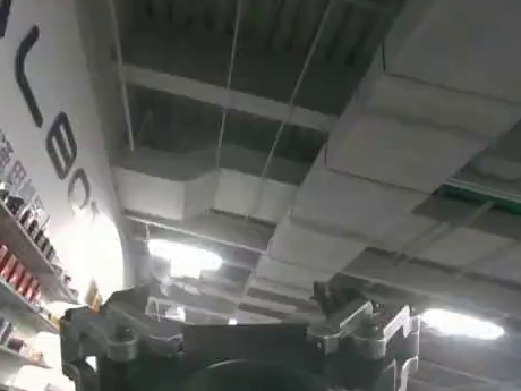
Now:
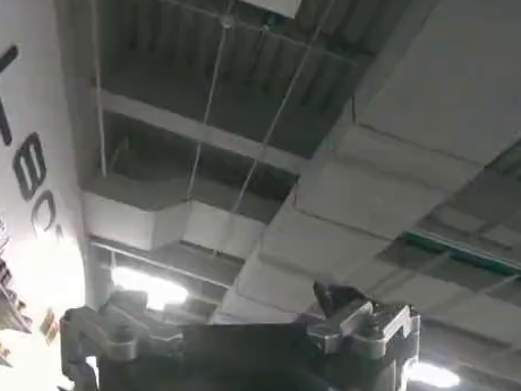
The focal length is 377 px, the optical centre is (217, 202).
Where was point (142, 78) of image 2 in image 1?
[161, 48]
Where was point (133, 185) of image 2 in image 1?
[161, 157]
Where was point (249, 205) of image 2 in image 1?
[278, 169]
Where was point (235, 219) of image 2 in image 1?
[264, 184]
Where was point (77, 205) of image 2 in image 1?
[109, 181]
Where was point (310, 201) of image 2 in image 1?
[342, 159]
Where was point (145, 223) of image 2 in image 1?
[176, 194]
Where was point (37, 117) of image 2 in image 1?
[64, 97]
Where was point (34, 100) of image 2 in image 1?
[59, 80]
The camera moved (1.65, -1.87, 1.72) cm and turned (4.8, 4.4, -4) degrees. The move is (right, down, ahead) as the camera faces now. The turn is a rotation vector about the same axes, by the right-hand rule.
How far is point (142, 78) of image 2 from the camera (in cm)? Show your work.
Match in image 1: (161, 48)
Lens distortion: small
Without the rotation = (161, 48) rotated by (-4.8, -4.4, 4) degrees = (143, 78)
Parallax in x = 143 - 142 = 1 px, too small to triangulate
Depth ≈ 387.8 cm
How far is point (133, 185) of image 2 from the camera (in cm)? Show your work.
Match in image 1: (161, 157)
Lens distortion: small
Without the rotation = (161, 157) rotated by (-4.8, -4.4, 4) degrees = (134, 184)
Parallax in x = 134 - 133 = 1 px, too small to triangulate
Depth ≈ 504.0 cm
